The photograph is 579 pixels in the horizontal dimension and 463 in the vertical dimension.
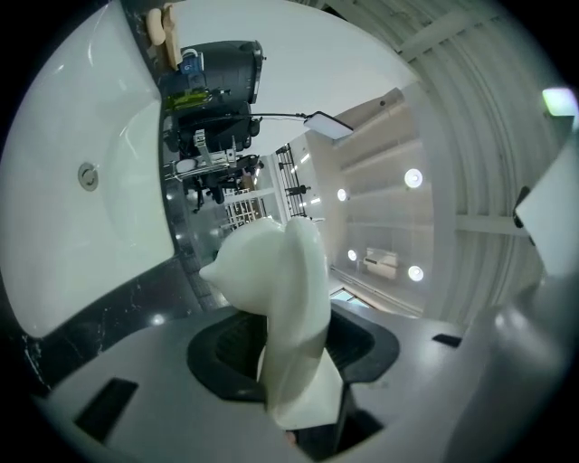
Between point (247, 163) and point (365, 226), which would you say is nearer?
point (247, 163)

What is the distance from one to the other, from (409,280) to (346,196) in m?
4.390

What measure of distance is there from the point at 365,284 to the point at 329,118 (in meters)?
6.307

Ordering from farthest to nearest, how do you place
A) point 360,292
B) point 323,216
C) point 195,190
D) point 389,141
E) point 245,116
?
point 323,216, point 360,292, point 389,141, point 195,190, point 245,116

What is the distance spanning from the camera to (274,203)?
636.4cm

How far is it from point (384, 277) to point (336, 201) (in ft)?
14.420

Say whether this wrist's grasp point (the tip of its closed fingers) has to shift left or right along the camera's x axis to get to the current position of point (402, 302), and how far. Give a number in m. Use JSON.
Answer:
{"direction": "right", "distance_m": 4.125}

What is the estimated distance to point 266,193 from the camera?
19.192 ft

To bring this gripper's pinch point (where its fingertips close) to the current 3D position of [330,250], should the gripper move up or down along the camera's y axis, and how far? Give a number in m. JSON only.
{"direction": "down", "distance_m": 0.950}

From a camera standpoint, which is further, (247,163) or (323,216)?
(323,216)

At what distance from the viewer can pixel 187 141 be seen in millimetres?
1278

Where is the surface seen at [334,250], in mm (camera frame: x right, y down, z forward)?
(2324, 1009, 7255)

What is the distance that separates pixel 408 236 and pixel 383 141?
3.842 m

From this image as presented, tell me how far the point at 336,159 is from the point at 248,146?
579.6 centimetres

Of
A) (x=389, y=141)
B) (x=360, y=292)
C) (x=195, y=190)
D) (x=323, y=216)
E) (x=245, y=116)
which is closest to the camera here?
(x=245, y=116)

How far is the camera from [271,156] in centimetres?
589.0

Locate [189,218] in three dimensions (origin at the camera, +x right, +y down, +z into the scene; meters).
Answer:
(-1.401, -0.182, 1.620)

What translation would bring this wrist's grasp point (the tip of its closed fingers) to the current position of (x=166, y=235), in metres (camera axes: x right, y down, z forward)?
(-0.280, -0.045, 0.128)

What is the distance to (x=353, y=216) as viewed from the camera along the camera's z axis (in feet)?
22.138

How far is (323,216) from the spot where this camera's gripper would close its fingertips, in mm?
7196

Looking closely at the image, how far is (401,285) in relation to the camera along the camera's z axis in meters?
4.558

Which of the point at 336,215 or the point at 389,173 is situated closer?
the point at 389,173

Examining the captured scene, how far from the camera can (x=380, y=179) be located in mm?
4967

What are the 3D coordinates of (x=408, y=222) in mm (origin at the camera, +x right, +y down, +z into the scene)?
(4303, -323, 4149)

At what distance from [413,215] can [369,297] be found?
12.196 ft

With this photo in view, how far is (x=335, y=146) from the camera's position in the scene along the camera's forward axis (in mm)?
6481

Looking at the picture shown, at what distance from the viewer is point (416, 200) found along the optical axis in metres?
3.703
